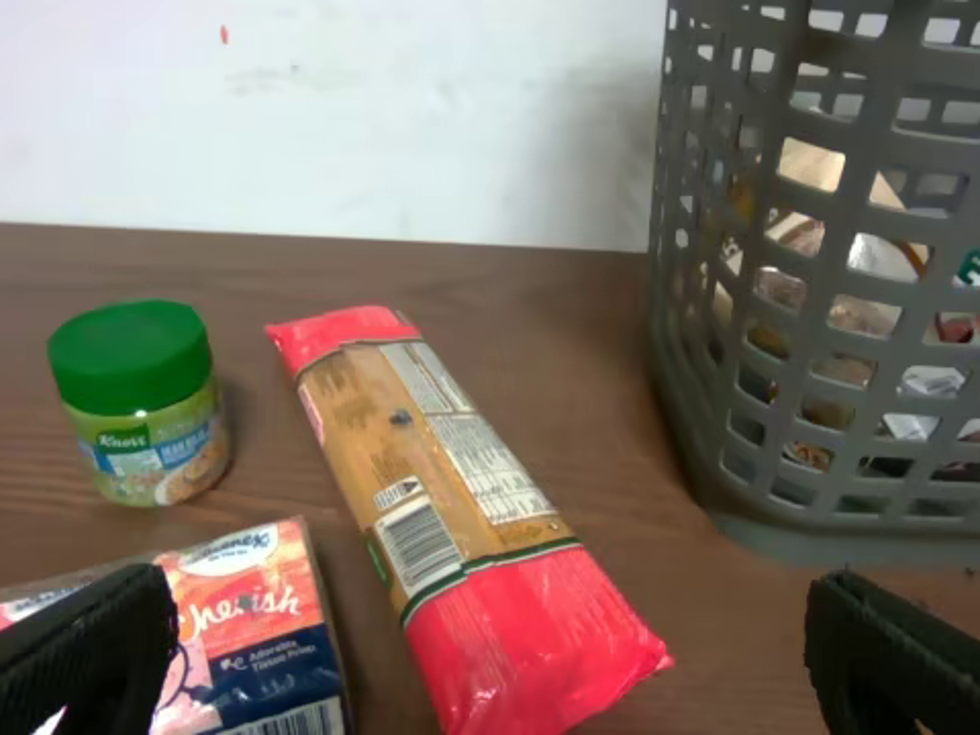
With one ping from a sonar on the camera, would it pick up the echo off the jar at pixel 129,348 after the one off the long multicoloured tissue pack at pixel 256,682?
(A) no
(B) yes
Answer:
B
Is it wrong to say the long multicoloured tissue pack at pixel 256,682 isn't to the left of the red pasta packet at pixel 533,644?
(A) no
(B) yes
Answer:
B
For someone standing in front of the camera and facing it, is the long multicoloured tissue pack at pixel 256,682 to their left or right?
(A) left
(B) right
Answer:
B
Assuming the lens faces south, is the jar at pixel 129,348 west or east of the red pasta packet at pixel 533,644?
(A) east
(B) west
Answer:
A
